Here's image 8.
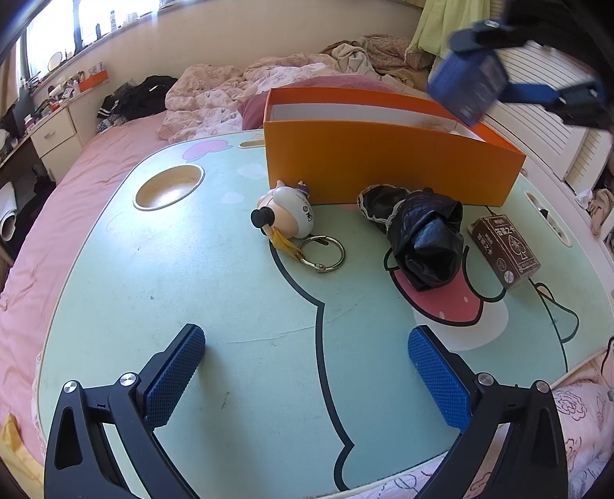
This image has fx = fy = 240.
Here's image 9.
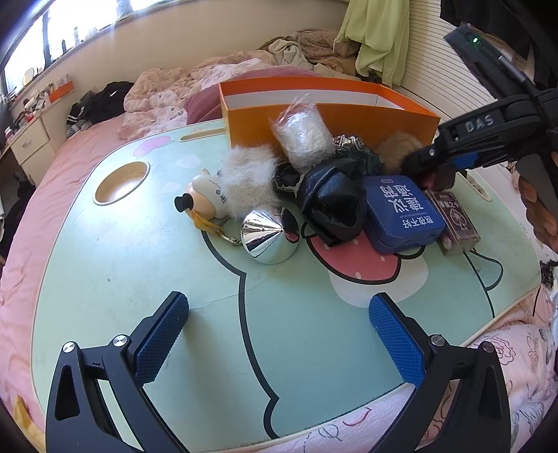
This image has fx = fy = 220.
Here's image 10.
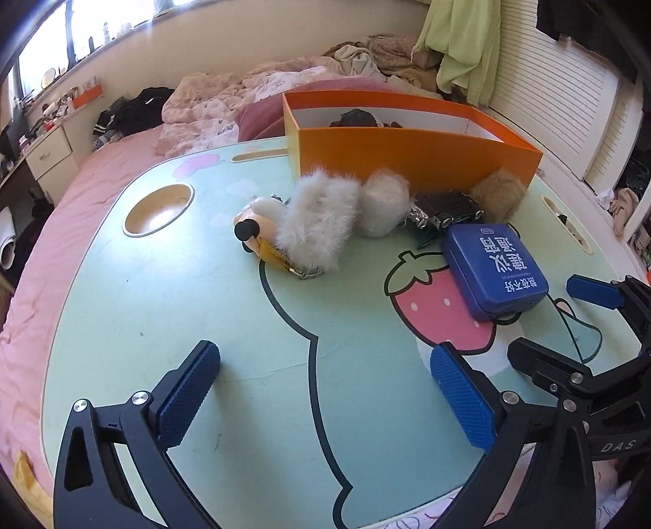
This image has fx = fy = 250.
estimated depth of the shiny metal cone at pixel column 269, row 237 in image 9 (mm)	118
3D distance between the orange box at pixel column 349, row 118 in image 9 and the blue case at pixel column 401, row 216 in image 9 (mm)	90
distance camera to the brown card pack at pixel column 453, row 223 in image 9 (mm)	128
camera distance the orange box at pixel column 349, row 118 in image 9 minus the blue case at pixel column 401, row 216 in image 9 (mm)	25
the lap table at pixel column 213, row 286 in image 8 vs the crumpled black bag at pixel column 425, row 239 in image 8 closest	crumpled black bag
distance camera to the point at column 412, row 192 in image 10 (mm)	167
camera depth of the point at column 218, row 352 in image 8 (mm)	110
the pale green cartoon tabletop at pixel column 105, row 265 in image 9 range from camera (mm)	126
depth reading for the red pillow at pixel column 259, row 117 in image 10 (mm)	327
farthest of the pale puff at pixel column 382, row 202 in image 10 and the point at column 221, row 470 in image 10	pale puff at pixel column 382, row 202 in image 10
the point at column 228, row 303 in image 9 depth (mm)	115
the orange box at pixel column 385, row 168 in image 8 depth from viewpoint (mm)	163
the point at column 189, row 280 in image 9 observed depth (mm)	123
